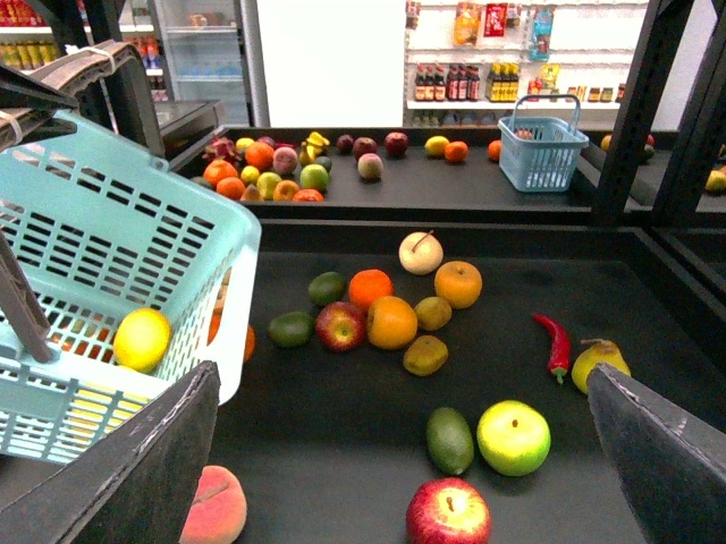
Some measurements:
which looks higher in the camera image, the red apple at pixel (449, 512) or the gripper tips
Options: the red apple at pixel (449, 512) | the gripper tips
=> the gripper tips
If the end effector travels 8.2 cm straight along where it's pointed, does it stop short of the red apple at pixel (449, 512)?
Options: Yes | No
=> Yes
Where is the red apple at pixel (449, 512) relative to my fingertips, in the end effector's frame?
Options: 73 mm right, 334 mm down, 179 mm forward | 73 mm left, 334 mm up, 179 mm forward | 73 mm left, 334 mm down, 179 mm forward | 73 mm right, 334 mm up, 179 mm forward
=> 73 mm right, 334 mm down, 179 mm forward
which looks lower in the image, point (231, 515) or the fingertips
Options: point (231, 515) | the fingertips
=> point (231, 515)
